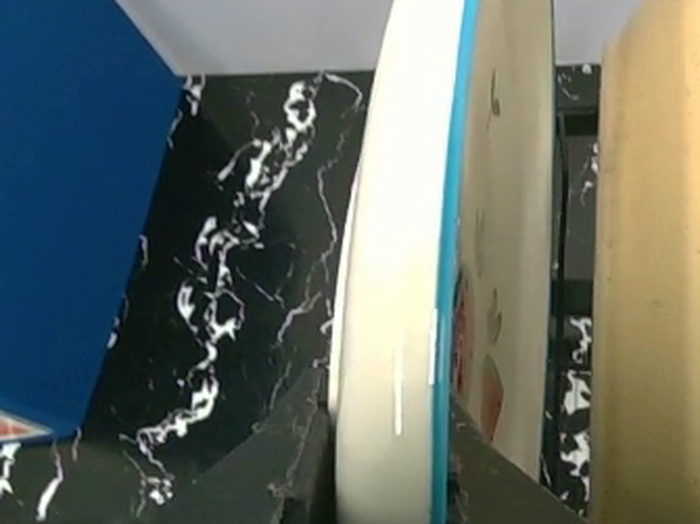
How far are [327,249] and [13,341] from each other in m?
0.205

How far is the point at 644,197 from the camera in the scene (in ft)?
0.397

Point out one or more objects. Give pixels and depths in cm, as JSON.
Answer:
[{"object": "white plate", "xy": [385, 193], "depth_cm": 10.1}]

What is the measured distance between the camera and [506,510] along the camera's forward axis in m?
0.082

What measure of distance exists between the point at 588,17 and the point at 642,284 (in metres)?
0.451

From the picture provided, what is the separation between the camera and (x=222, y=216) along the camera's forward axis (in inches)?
23.63

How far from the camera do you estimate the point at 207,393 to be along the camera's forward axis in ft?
1.792

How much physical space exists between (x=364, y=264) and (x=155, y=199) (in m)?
0.547

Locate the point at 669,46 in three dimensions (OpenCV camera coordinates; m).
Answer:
(0.051, -0.034, 0.126)

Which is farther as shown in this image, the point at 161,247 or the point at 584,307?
the point at 161,247

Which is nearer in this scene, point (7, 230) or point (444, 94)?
point (444, 94)

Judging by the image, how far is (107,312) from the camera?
57.8cm

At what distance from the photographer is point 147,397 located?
0.558 meters

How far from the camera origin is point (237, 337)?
21.92 inches

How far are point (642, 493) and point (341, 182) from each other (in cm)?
48.2

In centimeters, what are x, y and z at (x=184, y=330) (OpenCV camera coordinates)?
(-11.4, 4.8, 57.0)

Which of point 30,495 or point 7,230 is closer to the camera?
point 7,230

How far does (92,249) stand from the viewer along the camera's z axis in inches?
22.06
